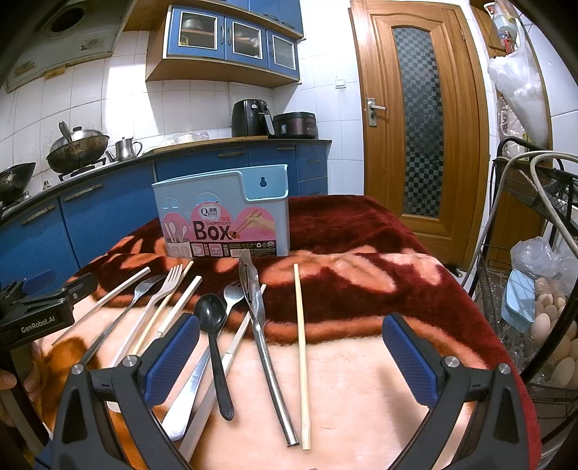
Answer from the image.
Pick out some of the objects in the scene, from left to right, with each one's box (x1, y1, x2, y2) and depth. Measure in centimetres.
- metal kettle: [106, 137, 143, 162]; 79.7 cm
- white plastic fork: [107, 264, 182, 412]; 22.7 cm
- metal fork: [162, 281, 244, 441]; 8.7 cm
- black spoon: [194, 294, 234, 421]; 17.2 cm
- black air fryer: [231, 99, 275, 137]; 113.0 cm
- metal tongs: [239, 249, 299, 447]; 18.6 cm
- black air fryer: [273, 112, 318, 139]; 131.4 cm
- wooden chopstick: [294, 263, 311, 450]; 9.2 cm

